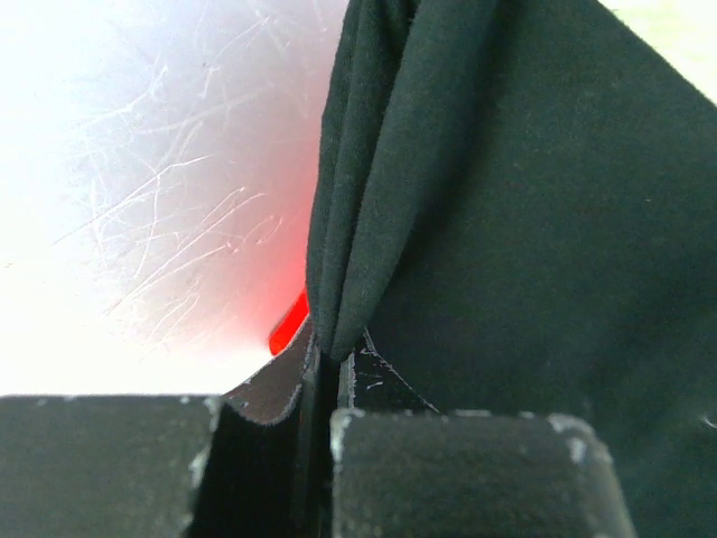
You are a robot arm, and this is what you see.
more distant: the point at (138,214) or the point at (314,184) ... the point at (314,184)
the point at (205,400) vs the point at (234,133) farther ... the point at (234,133)
the point at (562,21) observed depth ... 15.0 centimeters
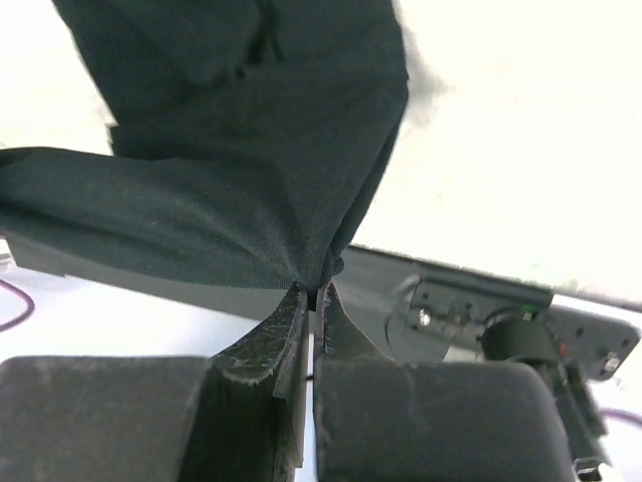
more distant: the point at (271,142) or the point at (190,296) ... the point at (190,296)
the point at (621,144) vs the point at (390,303) farther ... the point at (390,303)
the point at (586,55) observed depth ... 25.8 centimeters
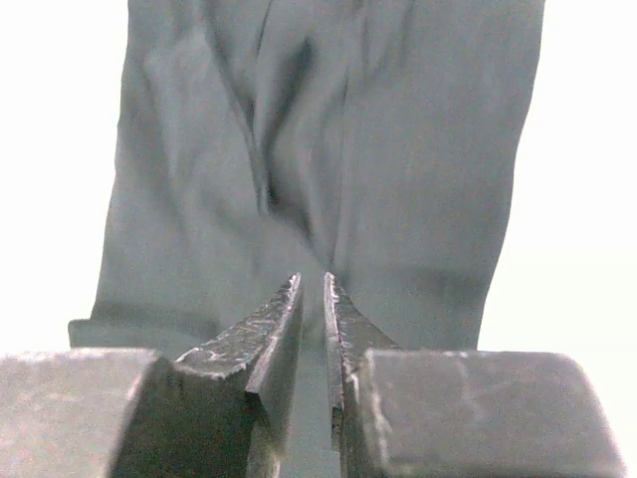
more distant: the point at (535,287) or the point at (133,143) ... the point at (133,143)
the point at (13,165) vs the point at (540,207) farther ... the point at (13,165)
the point at (601,21) observed depth ... 21.1 centimeters
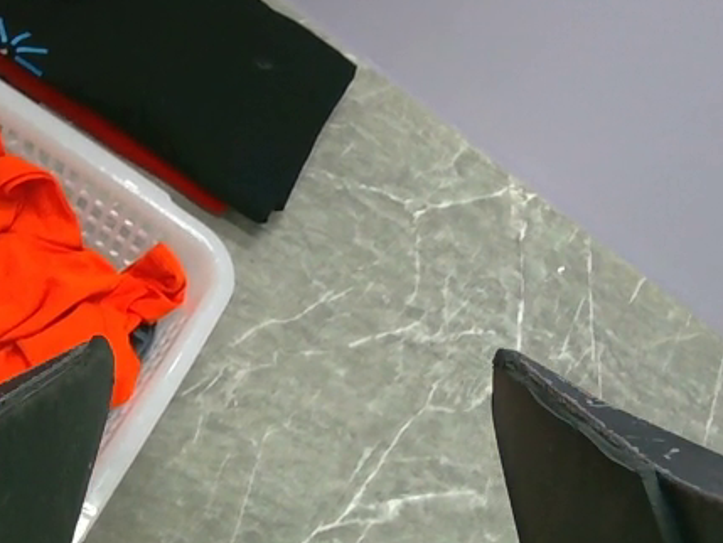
more distant: the point at (0,532) or the point at (484,516) ... the point at (484,516)
the point at (683,233) vs the point at (351,489) farther ... the point at (683,233)
the point at (228,240) observed depth ... 53.0 centimeters
